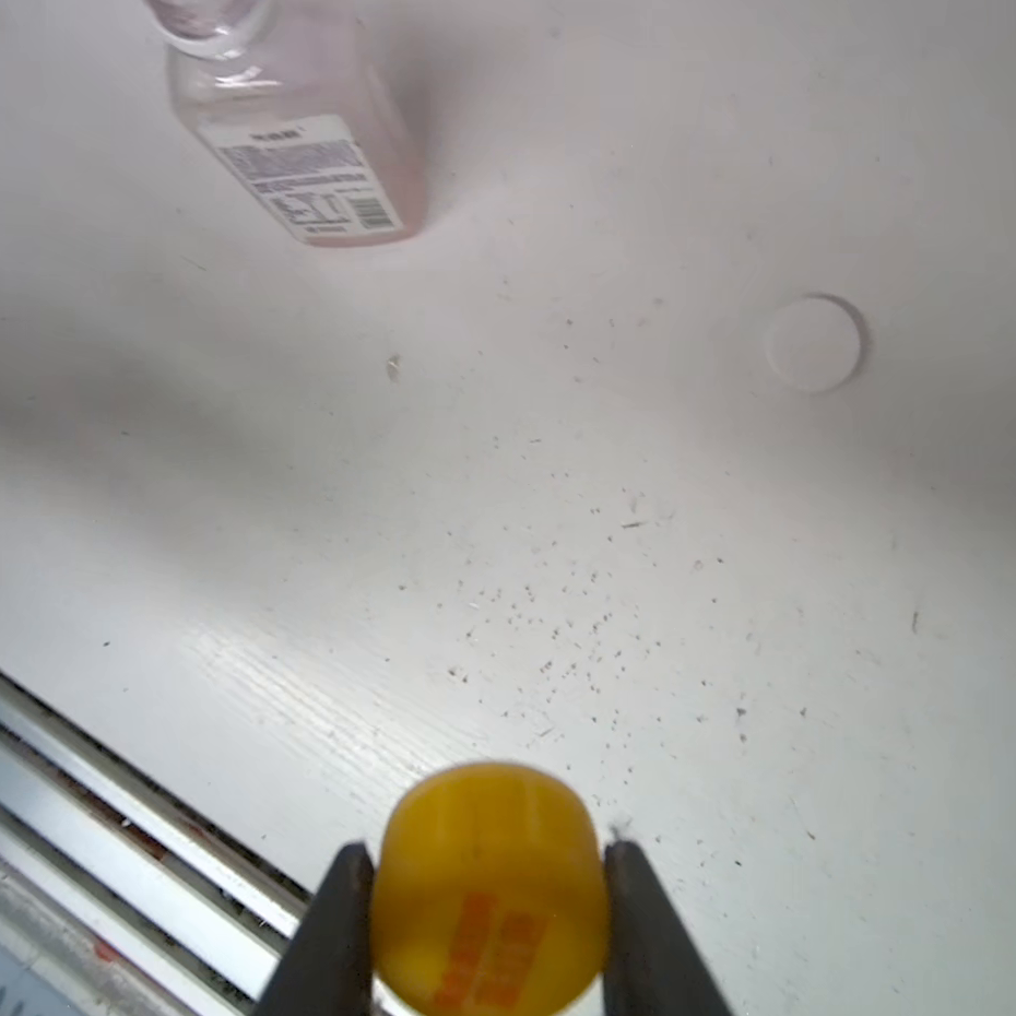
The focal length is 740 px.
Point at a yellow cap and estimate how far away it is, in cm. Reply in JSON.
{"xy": [491, 911], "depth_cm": 7.9}
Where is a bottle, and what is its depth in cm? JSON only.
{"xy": [280, 96], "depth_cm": 23.9}
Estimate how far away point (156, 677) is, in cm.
35.1
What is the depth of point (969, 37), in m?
0.33
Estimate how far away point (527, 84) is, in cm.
35.5
